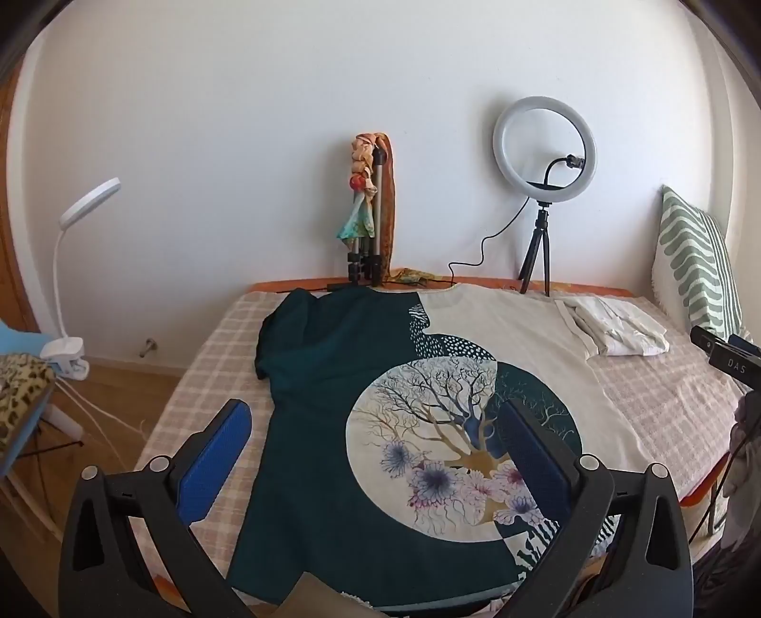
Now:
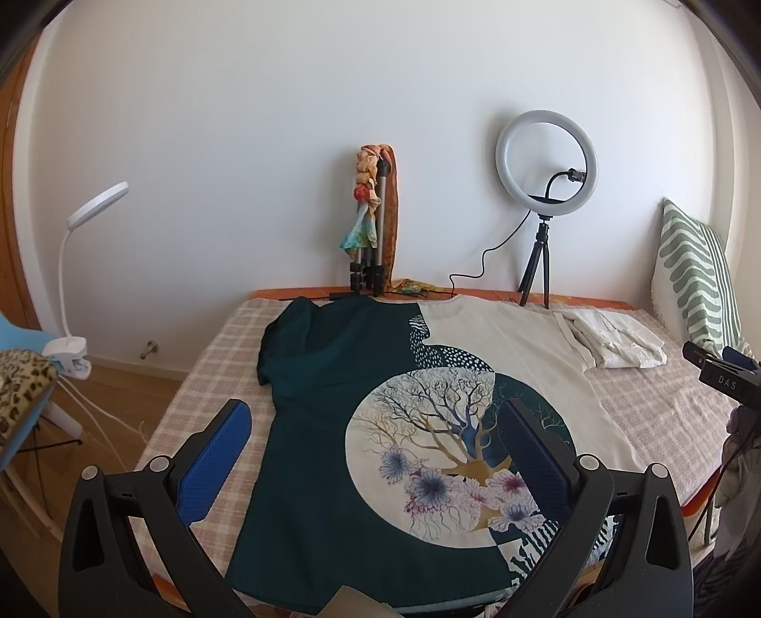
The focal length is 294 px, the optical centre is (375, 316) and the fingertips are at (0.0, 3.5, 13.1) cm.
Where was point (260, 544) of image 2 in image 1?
[261, 543]
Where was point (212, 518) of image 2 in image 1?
[212, 517]
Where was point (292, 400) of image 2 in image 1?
[291, 394]
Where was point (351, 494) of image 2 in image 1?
[352, 489]
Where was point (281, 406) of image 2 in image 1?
[280, 400]
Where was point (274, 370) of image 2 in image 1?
[272, 364]
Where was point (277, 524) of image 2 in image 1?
[277, 522]
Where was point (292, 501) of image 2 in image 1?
[293, 498]
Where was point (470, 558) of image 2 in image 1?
[475, 553]
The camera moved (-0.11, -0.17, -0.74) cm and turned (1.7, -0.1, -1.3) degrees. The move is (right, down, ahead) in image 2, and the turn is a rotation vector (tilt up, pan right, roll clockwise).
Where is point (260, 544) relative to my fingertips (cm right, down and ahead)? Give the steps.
Same point in image 1: (261, 543)
Lens distortion: too large to triangulate
Depth by eye ≈ 17.4 cm
Right of the camera ≈ -9.5 cm
Down from the camera ≈ 19.0 cm
Offset = (right, down, depth) - fingertips = (-9.5, 19.0, 17.4) - (0.0, 3.5, 13.1) = (-9.5, 15.5, 4.3) cm
Between the fingers? no
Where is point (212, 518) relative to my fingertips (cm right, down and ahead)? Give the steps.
Same point in image 1: (212, 517)
Lens distortion: too large to triangulate
Depth by eye ≈ 19.0 cm
Right of the camera ≈ -15.0 cm
Down from the camera ≈ 18.6 cm
Offset = (right, down, depth) - fingertips = (-15.0, 18.6, 19.0) - (0.0, 3.5, 13.1) = (-15.0, 15.1, 5.9) cm
Between the fingers? no
